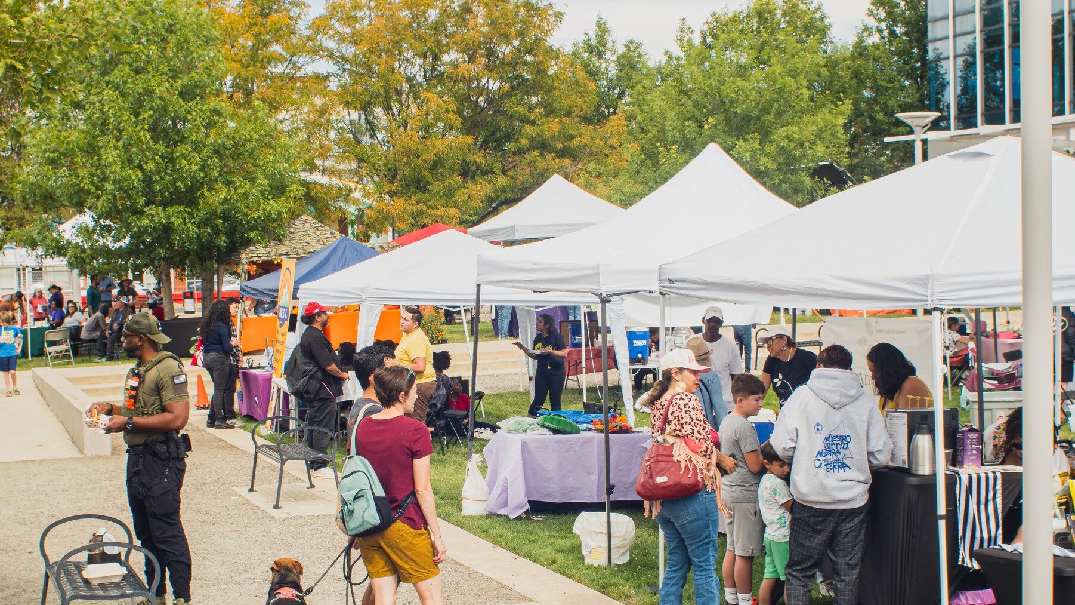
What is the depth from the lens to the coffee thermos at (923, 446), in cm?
612.1
